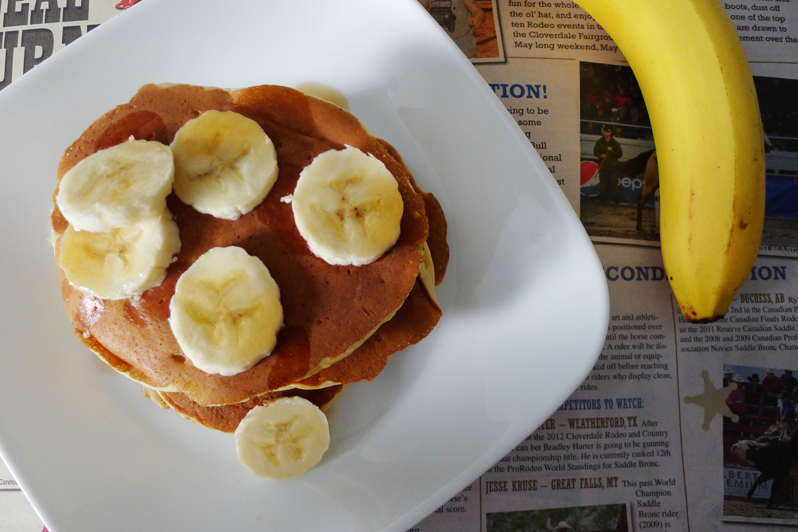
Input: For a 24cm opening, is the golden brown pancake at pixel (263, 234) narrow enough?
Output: Yes.
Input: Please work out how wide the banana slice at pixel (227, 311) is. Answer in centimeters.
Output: 3.3cm.
